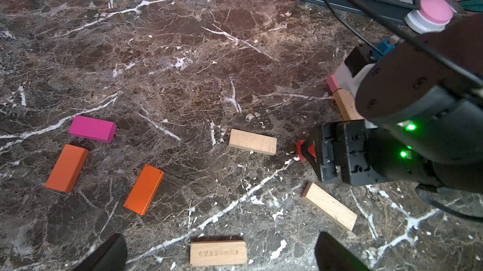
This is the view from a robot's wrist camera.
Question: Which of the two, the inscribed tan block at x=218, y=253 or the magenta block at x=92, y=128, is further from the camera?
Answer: It's the magenta block.

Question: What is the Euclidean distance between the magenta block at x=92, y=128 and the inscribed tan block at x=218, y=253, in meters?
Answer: Best guess: 0.251 meters.

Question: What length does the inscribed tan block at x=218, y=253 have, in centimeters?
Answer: Somewhere around 7.4 centimeters.

